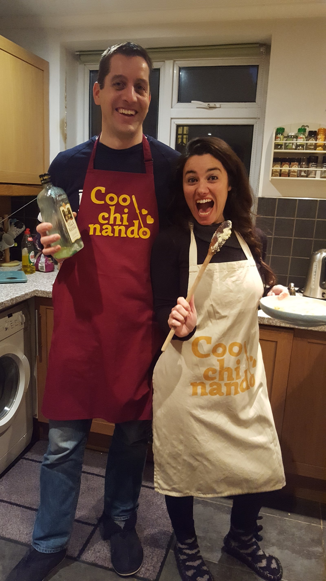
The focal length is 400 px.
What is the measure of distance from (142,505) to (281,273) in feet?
4.37

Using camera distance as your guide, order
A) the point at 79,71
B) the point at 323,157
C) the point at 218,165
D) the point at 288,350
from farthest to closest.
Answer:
the point at 79,71 > the point at 323,157 > the point at 288,350 > the point at 218,165

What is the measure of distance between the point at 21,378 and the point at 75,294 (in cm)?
88

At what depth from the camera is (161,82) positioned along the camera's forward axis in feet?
7.86

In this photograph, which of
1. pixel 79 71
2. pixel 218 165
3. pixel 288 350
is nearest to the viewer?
pixel 218 165

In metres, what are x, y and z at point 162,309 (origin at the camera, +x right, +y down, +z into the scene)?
(0.00, 0.06, 1.14)

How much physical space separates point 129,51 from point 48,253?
61cm

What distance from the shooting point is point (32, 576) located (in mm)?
1275

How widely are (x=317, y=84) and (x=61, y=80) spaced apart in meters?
1.42

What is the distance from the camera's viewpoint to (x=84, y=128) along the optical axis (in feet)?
8.50

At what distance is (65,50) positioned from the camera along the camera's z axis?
238cm

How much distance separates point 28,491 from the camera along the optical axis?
5.71 ft

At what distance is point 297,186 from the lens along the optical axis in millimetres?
2078

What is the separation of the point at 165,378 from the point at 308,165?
1.44m

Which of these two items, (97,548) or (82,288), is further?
(97,548)

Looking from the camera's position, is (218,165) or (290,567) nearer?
(218,165)

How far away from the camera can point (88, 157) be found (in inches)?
48.5

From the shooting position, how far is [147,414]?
1292 mm

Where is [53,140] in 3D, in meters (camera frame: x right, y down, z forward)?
(-0.67, -0.91, 2.43)

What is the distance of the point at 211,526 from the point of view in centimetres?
159

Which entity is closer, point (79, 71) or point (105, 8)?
point (105, 8)

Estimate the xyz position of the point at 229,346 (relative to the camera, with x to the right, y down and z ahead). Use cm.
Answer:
(19, 16, 113)

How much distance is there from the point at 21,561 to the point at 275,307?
1.17m
